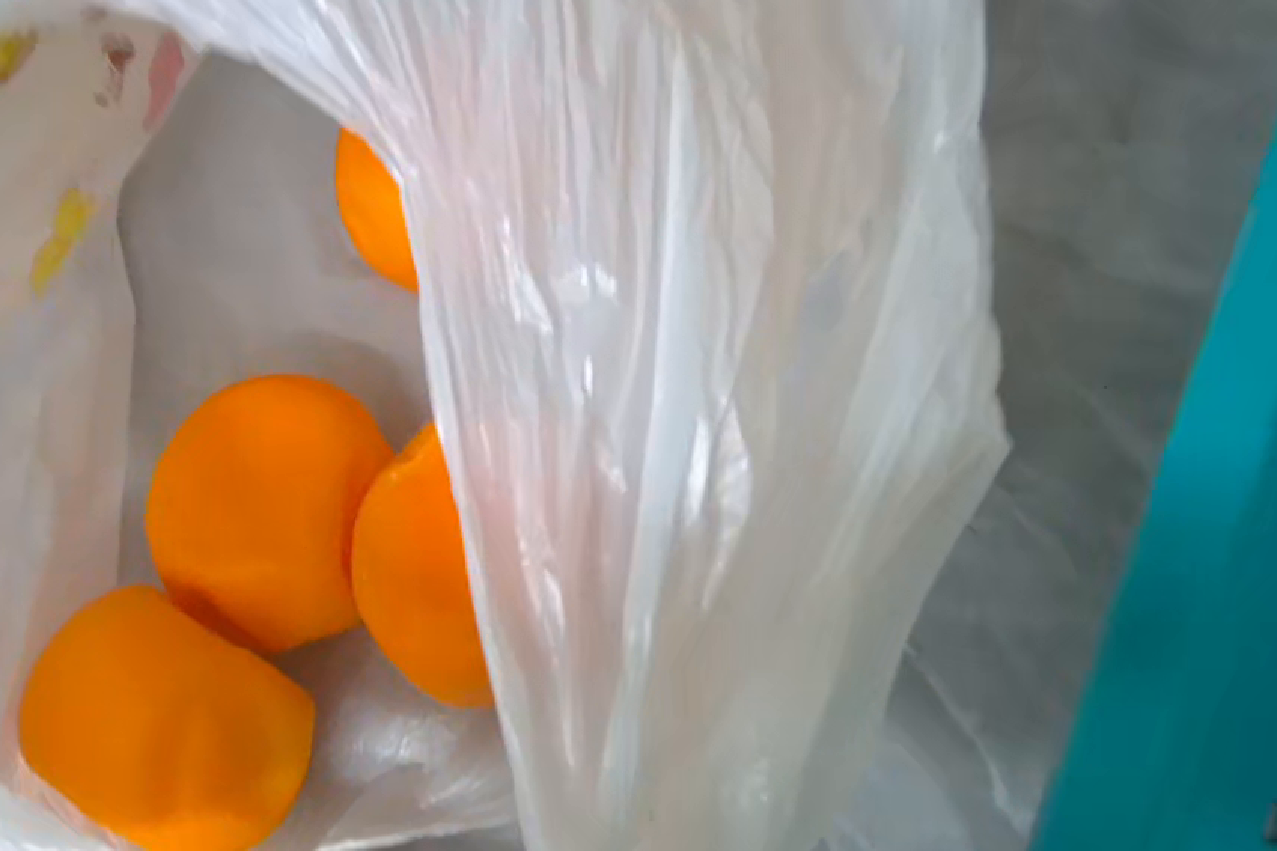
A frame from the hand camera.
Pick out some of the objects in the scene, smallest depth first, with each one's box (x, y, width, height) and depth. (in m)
- orange fruit: [351, 426, 141, 282], 0.251 m
- orange fruit: [146, 375, 247, 280], 0.273 m

